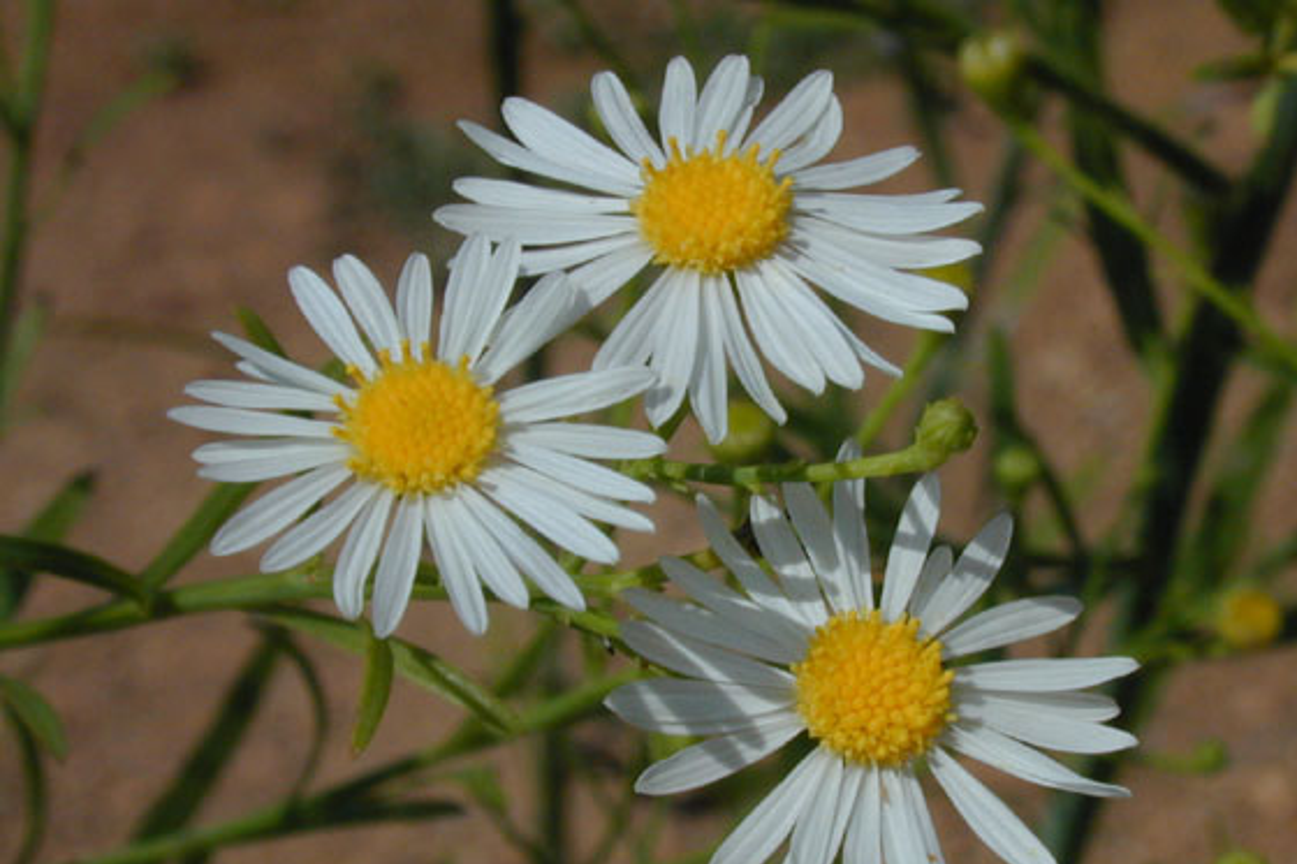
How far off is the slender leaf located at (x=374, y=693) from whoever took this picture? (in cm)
8.9 cm.
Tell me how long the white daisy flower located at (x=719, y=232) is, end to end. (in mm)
26 mm.
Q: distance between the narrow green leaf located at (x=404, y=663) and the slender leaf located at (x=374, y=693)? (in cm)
0.6 cm.
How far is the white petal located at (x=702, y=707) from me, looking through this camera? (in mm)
98 mm.
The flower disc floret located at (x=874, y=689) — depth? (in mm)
101 mm.
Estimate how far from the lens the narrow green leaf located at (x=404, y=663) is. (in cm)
9.5 cm.
